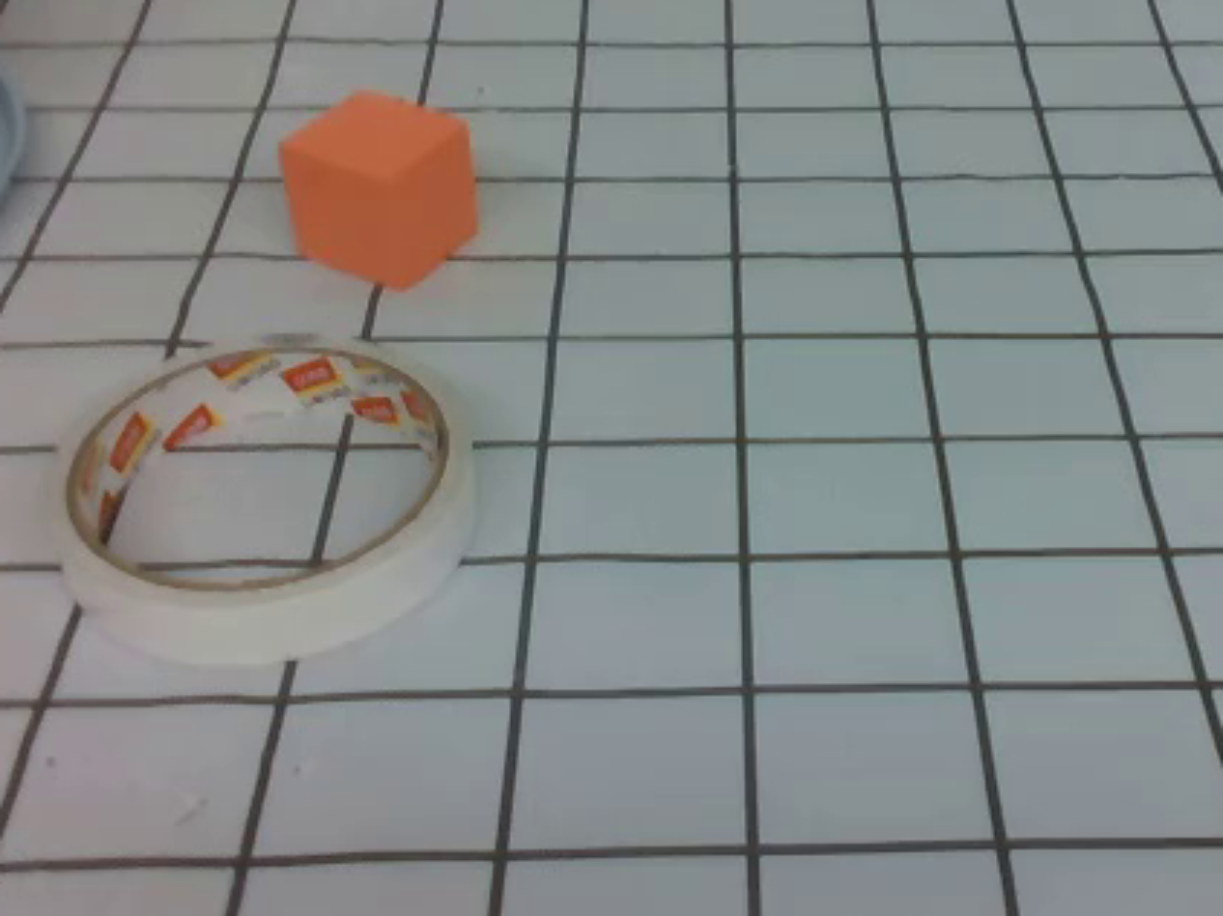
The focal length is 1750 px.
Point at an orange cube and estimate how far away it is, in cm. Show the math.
Pixel: (378, 169)
Edges: (368, 95), (392, 288)
Size in pixels = √((392 − 368)² + (288 − 95)²) = 194 px
Actual size ≈ 5.6 cm
Depth = focal length × actual size / size in pixels = 1750 × 5.6 / 194 = 50.5 cm
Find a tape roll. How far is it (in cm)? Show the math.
Pixel: (178, 618)
Edges: (53, 520), (469, 484)
Size in pixels = √((469 − 53)² + (520 − 484)²) = 418 px
Actual size ≈ 9.0 cm
Depth = focal length × actual size / size in pixels = 1750 × 9.0 / 418 = 37.7 cm
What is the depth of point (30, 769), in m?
0.348
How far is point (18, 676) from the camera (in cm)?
36.6
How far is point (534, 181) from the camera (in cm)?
53.4
